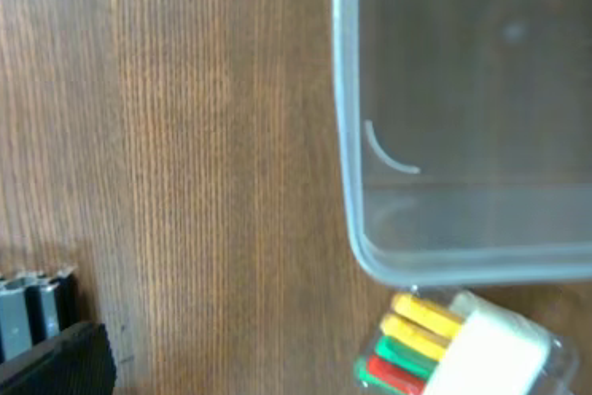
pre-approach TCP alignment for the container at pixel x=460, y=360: Right by 5cm; down by 14cm
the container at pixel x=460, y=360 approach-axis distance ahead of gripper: 13cm
